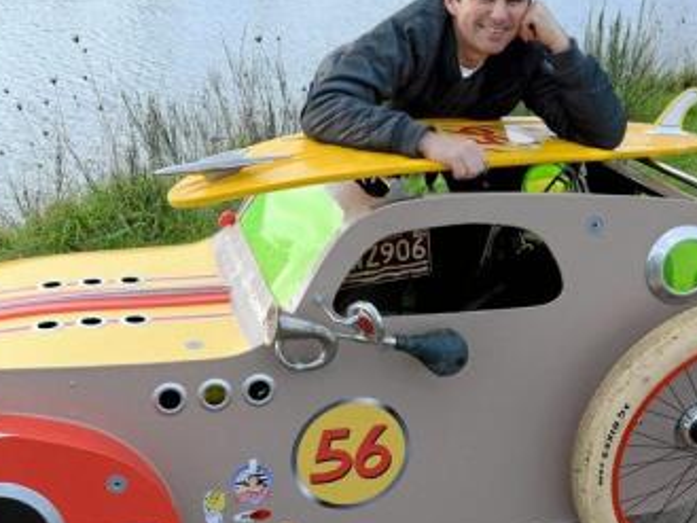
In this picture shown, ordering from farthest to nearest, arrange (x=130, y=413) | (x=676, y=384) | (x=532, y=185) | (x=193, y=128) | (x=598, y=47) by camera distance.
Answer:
(x=598, y=47) → (x=193, y=128) → (x=532, y=185) → (x=676, y=384) → (x=130, y=413)

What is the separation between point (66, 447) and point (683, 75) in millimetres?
8836

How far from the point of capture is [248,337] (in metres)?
2.92

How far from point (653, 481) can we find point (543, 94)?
123cm

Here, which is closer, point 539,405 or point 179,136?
point 539,405

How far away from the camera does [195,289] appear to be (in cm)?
326

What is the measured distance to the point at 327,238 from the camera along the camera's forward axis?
9.71 feet

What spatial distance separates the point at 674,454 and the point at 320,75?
1.59 metres

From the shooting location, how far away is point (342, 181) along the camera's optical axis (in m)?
2.93

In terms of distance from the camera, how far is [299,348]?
2.80m

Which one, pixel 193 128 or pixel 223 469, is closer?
pixel 223 469

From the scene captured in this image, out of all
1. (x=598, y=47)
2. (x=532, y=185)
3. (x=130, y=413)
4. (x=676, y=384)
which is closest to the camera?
(x=130, y=413)

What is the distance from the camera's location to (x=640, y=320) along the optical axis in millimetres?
3151

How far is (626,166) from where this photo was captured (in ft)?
12.1

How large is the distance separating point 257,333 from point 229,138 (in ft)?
15.7

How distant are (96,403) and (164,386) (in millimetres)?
185

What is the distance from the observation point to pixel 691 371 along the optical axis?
10.7 ft

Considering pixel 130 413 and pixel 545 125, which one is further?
pixel 545 125

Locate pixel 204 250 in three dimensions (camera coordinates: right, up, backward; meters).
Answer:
(-0.51, 0.04, -3.65)

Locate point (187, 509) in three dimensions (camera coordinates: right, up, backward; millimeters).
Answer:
(-443, -681, -2868)

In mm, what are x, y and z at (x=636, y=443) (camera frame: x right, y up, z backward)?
(858, -546, -3274)

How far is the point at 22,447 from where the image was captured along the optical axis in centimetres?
261

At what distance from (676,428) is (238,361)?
140 cm
